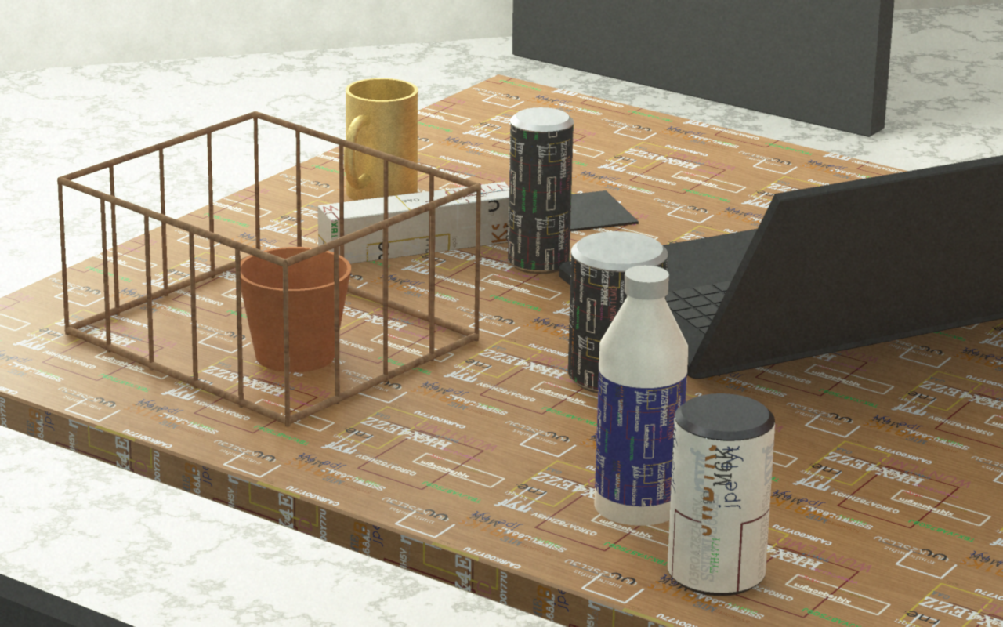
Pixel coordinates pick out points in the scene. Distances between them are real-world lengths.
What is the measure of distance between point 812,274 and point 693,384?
5.22 inches

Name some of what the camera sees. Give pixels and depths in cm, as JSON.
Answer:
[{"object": "can", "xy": [720, 494], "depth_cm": 179.6}]

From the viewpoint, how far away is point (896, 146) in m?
4.559

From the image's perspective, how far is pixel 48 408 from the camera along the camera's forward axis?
2.079 metres

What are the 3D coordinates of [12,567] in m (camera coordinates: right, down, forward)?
(-0.568, 0.295, 3.192)

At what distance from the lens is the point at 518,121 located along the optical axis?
2293 millimetres

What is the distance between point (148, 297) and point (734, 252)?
1.738ft

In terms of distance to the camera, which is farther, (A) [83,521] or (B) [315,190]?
(A) [83,521]

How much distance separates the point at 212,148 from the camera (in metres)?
4.493

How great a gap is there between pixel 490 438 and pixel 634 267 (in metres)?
0.223

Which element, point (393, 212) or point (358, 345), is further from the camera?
point (393, 212)

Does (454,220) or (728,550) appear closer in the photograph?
(728,550)

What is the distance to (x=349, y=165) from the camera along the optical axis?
95.69 inches

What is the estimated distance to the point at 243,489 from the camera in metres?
1.983

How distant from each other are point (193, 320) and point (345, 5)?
9.583 feet

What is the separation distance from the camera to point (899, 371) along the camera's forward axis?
2166 mm

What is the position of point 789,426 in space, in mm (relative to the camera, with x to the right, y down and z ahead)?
(217, 85, 2071)

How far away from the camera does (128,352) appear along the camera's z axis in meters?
2.159
